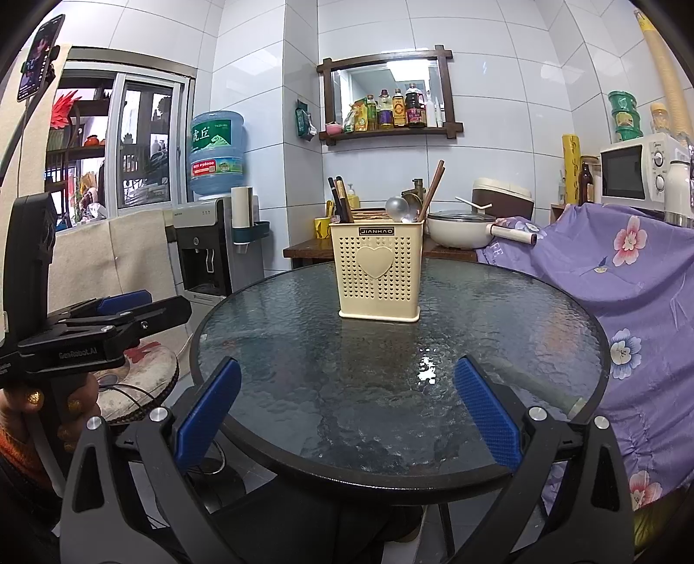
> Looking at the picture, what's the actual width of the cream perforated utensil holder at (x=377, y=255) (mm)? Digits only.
135
